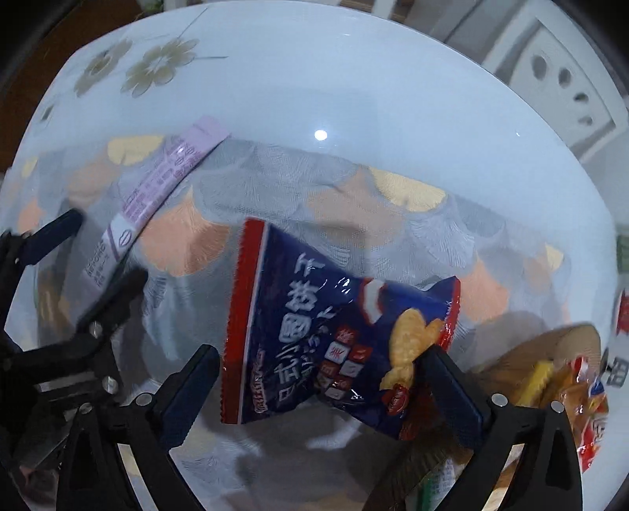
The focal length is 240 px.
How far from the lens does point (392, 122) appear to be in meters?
0.134

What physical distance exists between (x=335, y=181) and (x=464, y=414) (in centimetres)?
12.8

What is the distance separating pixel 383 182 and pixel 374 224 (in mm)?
28

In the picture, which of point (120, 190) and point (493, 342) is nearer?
point (120, 190)

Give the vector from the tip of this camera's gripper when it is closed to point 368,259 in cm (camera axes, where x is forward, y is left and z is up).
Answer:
(0.2, -2.8, 4.7)

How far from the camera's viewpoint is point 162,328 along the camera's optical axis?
0.381 feet

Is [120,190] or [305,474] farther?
[305,474]

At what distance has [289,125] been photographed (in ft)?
0.416

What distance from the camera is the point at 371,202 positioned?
0.434 ft

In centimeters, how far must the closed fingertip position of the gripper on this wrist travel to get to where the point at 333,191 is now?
8.6

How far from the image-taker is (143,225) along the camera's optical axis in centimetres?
11.1

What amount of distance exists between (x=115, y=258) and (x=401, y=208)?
6.84 inches

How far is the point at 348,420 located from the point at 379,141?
0.581 ft

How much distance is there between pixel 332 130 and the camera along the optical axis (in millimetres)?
130

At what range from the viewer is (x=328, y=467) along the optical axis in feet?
0.440

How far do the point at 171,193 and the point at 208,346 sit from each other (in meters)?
0.087

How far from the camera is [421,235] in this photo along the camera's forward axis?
13.6cm

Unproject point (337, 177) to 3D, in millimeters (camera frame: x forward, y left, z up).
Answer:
(130, -12, 58)

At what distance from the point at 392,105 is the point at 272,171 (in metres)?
0.100

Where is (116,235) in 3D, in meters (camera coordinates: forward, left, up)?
(0.107, 0.118, 0.026)

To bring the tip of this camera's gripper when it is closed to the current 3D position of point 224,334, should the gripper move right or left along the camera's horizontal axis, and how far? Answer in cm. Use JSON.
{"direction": "left", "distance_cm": 5.0}

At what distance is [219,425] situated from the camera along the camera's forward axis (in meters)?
0.123

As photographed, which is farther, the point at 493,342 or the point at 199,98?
the point at 493,342

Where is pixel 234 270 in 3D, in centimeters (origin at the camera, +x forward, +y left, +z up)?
(12.1, 4.2, 0.4)

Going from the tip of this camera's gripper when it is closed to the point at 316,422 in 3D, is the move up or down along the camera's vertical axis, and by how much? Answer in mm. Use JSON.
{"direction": "down", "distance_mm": 52}
